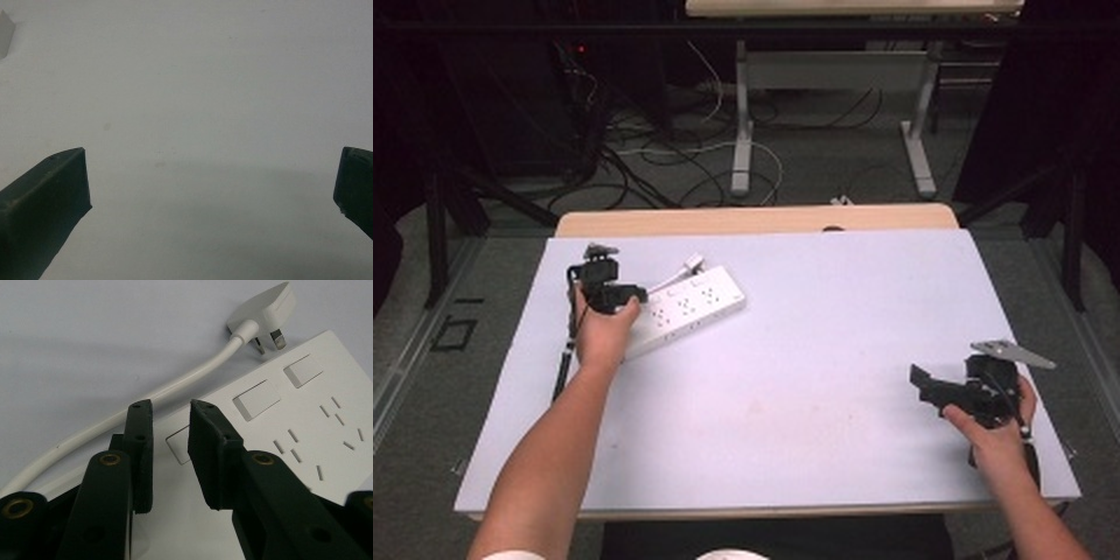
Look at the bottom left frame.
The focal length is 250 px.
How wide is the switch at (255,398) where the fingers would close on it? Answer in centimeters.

1.4

